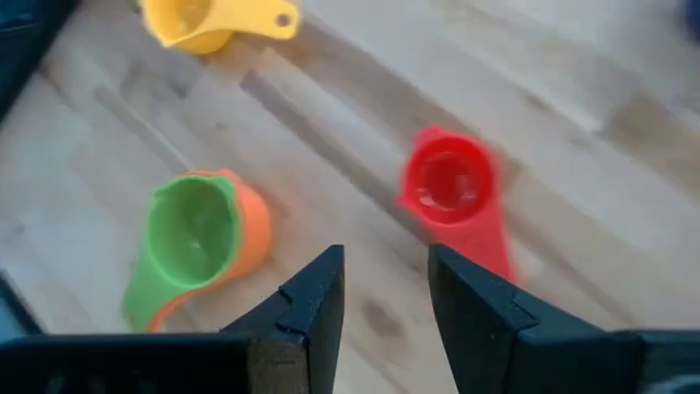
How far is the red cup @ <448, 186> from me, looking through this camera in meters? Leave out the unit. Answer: 0.252
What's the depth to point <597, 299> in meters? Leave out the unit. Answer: 0.230
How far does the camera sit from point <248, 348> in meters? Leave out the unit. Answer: 0.034
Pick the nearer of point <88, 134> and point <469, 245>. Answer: point <469, 245>
